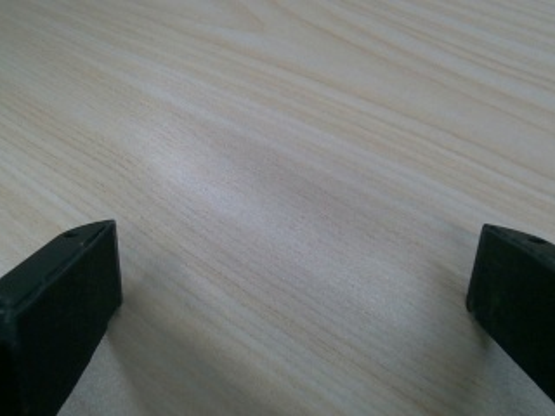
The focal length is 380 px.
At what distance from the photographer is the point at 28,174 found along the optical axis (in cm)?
11.2

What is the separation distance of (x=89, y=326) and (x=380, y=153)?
9.6 centimetres

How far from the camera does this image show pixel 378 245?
108mm

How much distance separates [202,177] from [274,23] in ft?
0.249

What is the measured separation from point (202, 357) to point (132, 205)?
48 millimetres

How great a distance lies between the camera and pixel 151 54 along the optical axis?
13.8 centimetres

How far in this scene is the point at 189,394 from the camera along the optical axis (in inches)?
3.44

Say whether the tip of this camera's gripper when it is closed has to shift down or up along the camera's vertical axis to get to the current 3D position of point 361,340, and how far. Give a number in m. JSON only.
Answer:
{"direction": "down", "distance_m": 0.027}

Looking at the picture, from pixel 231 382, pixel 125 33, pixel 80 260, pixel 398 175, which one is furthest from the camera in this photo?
pixel 125 33

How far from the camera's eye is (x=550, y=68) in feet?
0.472

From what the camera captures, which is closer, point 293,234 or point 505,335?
point 505,335

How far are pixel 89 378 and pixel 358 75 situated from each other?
0.415 feet

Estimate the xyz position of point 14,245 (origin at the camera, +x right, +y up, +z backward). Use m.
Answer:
(-0.074, -0.011, -0.102)

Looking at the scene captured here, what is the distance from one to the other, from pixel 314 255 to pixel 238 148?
4.2 centimetres

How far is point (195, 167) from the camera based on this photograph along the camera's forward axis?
117 millimetres

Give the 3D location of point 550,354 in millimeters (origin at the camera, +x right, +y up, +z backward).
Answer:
(46, -25, -67)

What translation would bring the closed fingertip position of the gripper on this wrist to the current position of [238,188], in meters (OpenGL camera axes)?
(-0.014, 0.012, -0.001)

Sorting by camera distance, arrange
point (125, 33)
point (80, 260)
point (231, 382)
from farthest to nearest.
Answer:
1. point (125, 33)
2. point (231, 382)
3. point (80, 260)

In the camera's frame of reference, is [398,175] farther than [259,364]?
Yes

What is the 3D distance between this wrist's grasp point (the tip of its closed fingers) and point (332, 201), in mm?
16

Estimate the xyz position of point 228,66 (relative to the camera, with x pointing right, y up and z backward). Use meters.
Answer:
(-0.018, 0.052, -0.137)

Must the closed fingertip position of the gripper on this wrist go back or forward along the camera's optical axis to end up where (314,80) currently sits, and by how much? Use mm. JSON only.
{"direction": "forward", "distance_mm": 23}

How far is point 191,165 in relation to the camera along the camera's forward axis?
0.117 m

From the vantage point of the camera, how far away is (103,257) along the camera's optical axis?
0.235ft

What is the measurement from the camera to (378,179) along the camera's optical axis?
0.118 metres

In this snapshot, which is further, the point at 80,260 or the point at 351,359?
the point at 351,359

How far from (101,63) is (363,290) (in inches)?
4.76
